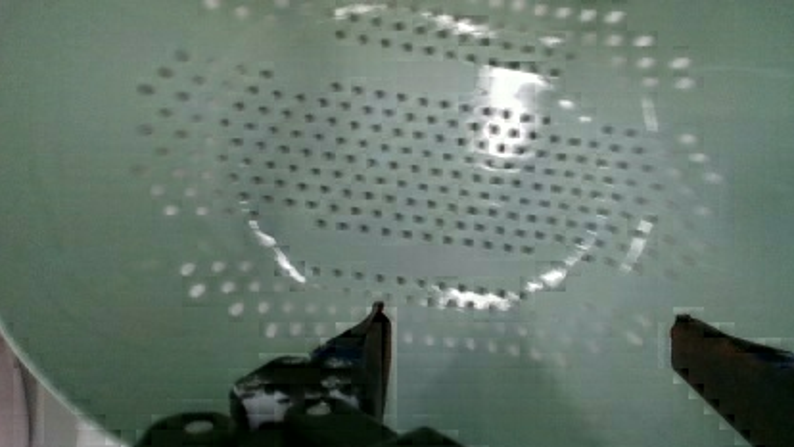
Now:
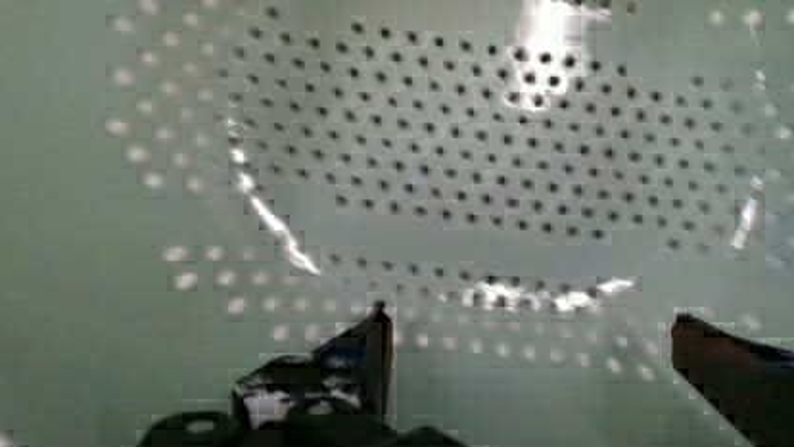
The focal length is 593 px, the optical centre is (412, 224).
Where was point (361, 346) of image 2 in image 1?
on the gripper
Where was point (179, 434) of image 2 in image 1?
on the gripper
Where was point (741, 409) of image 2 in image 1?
on the gripper
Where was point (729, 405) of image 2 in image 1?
on the gripper
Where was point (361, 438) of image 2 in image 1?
on the gripper
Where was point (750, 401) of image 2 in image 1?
on the gripper
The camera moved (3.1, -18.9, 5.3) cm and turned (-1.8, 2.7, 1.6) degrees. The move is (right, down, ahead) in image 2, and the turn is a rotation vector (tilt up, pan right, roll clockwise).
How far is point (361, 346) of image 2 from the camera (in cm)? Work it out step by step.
Match in image 1: it moves with the camera, so can't triangulate
Depth by eye ≈ 13.1 cm
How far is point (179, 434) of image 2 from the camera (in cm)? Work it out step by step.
Match in image 1: it moves with the camera, so can't triangulate
Depth by eye ≈ 9.6 cm
